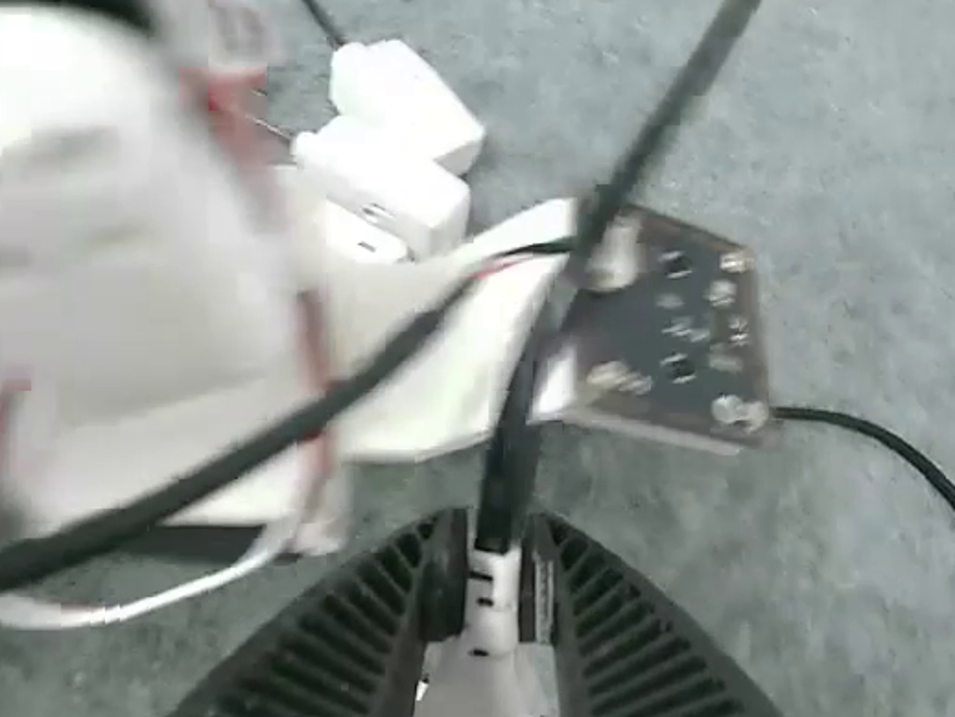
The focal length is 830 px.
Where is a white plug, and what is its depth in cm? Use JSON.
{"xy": [382, 85], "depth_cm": 27.7}
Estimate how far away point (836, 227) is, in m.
0.31
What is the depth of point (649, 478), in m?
0.26
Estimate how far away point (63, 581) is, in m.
0.22
